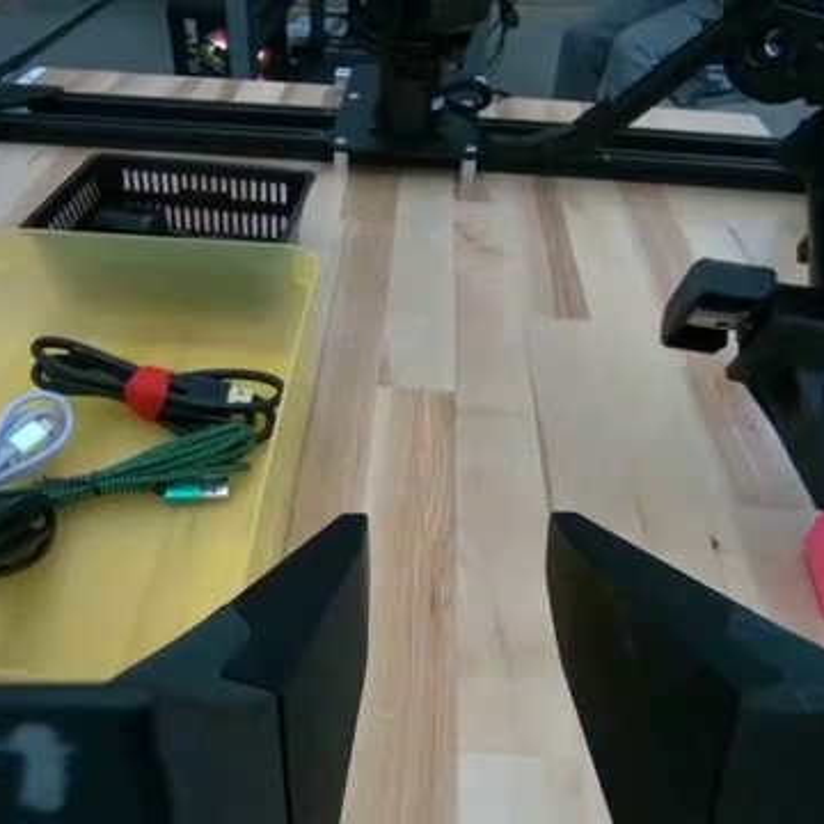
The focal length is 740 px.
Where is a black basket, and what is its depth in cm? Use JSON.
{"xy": [131, 195], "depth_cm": 49.6}
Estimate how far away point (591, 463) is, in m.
0.38
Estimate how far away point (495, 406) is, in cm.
41.1
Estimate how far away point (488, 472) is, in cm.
37.3
